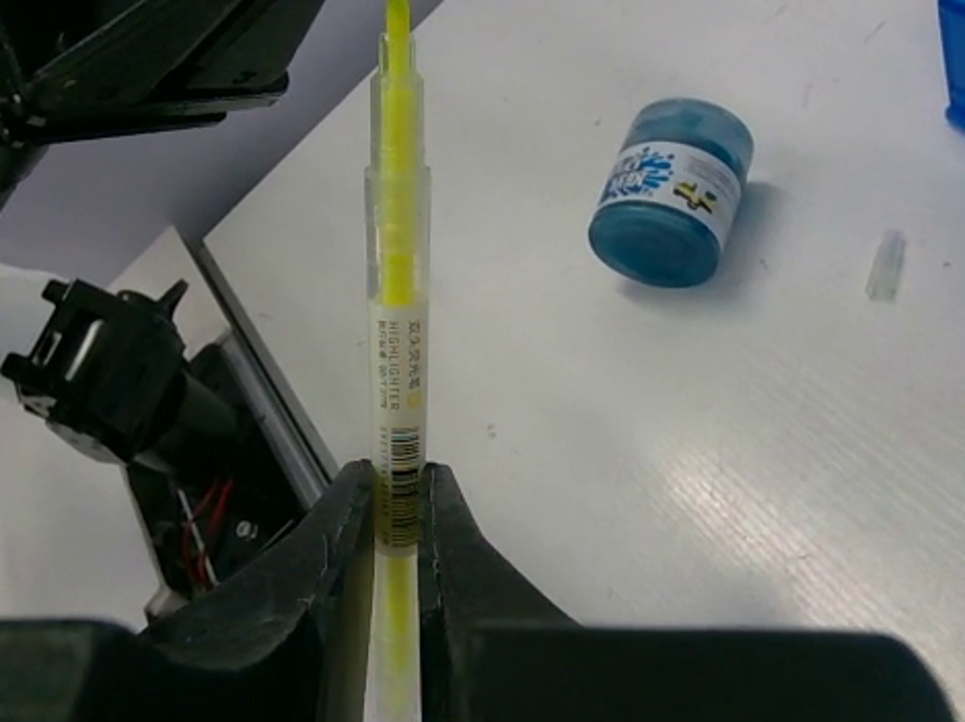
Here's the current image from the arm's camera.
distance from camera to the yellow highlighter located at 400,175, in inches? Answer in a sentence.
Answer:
The yellow highlighter located at 400,175 lies at roughly 4.8 inches from the camera.
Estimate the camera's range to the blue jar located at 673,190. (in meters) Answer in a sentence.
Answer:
Measured from the camera, the blue jar located at 673,190 is 0.368 meters away.
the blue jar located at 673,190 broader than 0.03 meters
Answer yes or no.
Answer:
yes
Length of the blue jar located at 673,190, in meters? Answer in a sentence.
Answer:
From one end to the other, the blue jar located at 673,190 is roughly 0.089 meters.
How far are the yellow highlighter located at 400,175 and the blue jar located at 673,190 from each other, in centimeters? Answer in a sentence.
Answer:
The distance from the yellow highlighter located at 400,175 to the blue jar located at 673,190 is 27.8 centimeters.
